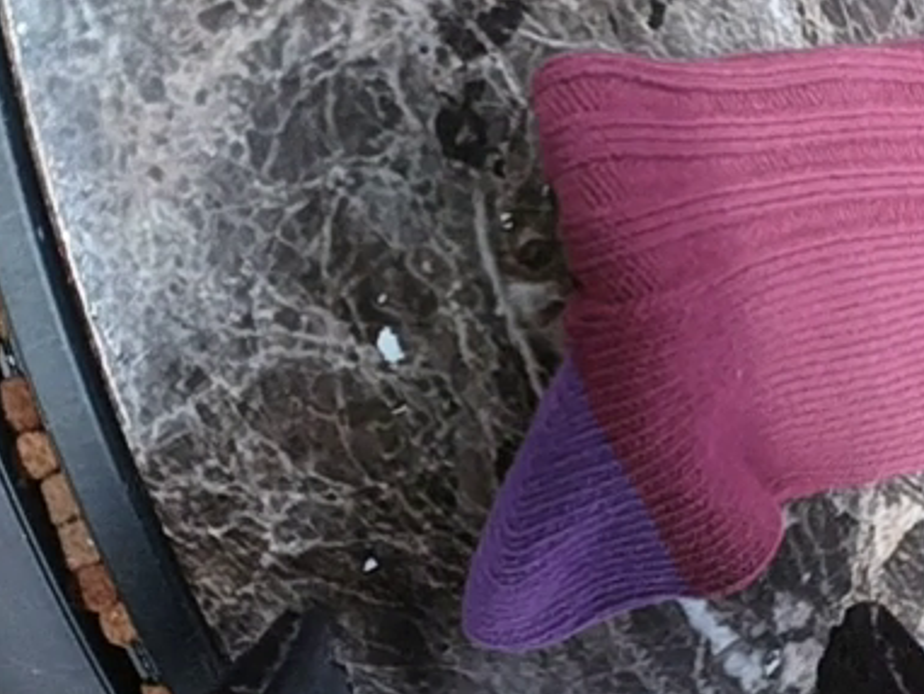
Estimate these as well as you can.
Distance the end effector must still advance to draw level with the sock?
=> 6.5 centimetres
does the gripper need to shift right to line up with the sock
=> yes
